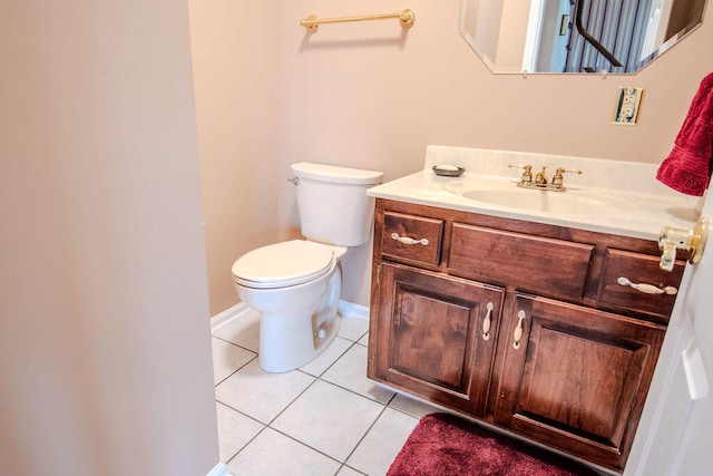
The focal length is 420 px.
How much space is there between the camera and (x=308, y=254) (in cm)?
182

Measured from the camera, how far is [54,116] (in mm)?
665

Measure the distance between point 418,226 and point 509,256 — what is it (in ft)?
0.95

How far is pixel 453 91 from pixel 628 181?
2.36 ft

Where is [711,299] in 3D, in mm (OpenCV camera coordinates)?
(393, 68, 462)

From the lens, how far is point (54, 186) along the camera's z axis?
2.24 ft

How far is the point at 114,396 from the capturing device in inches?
33.6

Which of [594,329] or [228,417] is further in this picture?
[228,417]

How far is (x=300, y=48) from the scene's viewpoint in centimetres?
201

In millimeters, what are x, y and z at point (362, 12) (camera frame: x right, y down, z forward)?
(27, -974, 1808)

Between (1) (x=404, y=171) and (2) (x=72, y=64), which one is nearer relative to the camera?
(2) (x=72, y=64)

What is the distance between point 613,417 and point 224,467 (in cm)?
113

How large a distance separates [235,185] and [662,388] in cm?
182

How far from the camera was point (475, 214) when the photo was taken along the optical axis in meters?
1.23

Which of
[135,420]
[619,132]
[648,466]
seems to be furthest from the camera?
[619,132]

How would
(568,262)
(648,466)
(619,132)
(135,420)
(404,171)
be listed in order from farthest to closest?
1. (404,171)
2. (619,132)
3. (568,262)
4. (135,420)
5. (648,466)

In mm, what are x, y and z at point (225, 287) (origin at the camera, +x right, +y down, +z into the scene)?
(-656, 246, 2092)

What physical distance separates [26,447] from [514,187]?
4.91 feet

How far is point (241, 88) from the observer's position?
6.39 ft

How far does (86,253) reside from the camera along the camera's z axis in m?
0.75

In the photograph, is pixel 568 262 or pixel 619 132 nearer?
pixel 568 262

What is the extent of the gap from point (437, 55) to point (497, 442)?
1470 millimetres

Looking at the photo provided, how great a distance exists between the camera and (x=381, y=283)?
1.45m
